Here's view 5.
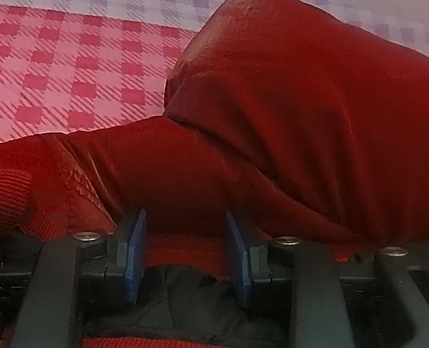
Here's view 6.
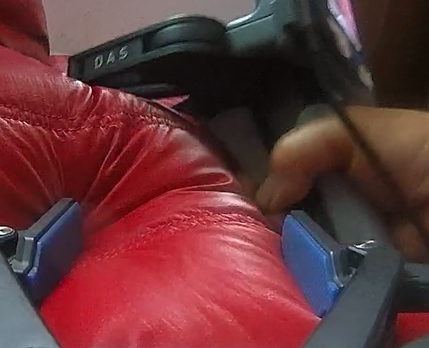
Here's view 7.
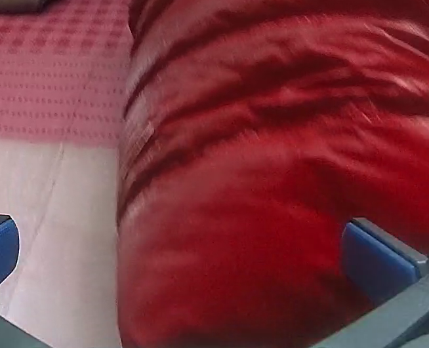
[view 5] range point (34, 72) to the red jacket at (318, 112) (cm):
16.1
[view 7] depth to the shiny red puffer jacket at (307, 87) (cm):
20.8
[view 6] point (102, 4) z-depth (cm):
56.2
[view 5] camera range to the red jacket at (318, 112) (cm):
16.5
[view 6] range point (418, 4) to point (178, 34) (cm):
91.3
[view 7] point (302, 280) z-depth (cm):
16.2
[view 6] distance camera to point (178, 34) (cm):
19.9
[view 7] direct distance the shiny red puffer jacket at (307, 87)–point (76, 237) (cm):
17.4
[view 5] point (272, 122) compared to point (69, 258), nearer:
point (69, 258)
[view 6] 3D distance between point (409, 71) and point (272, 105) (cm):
90.7
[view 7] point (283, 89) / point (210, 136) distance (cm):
3.8
